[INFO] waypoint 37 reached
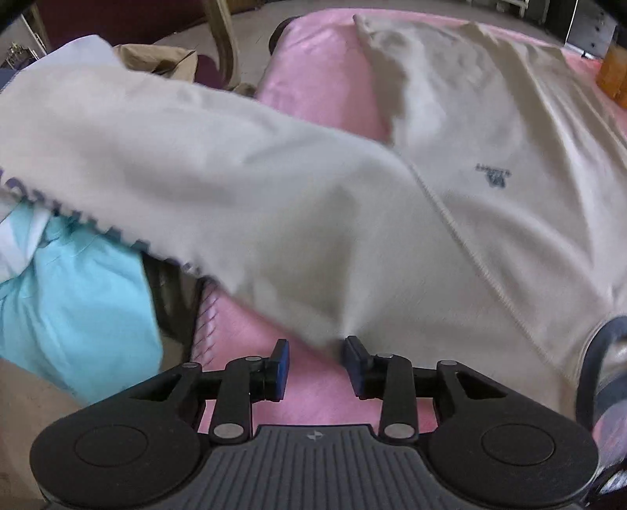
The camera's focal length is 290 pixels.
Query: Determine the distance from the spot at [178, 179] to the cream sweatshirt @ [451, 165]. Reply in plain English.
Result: It comes to 19.7 cm.
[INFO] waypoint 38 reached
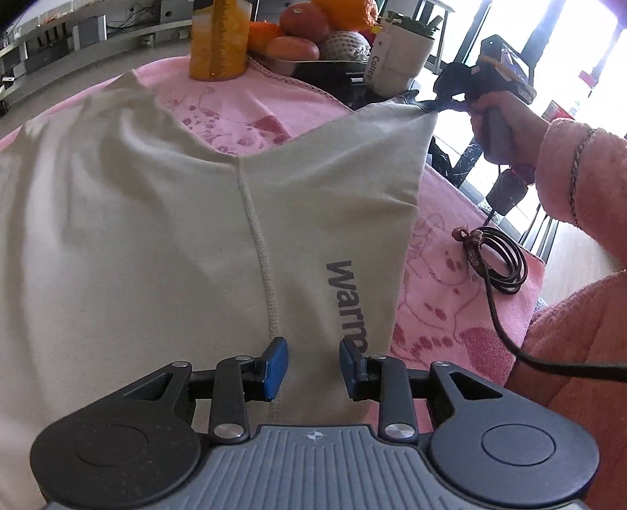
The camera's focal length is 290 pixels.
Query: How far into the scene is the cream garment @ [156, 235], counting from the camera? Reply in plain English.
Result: About 18.1 cm.
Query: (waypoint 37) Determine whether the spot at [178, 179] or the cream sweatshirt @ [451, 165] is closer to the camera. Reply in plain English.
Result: Should be the spot at [178, 179].
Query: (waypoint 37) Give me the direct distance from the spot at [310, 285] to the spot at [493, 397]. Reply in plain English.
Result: I get 13.1 cm.
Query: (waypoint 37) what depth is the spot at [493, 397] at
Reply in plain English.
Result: Somewhere near 7.2 cm.
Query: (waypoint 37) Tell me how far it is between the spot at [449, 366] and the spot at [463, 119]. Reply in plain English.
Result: Estimated: 23.9 cm.
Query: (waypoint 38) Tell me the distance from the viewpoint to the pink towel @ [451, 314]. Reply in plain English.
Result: The depth is 20.6 cm.
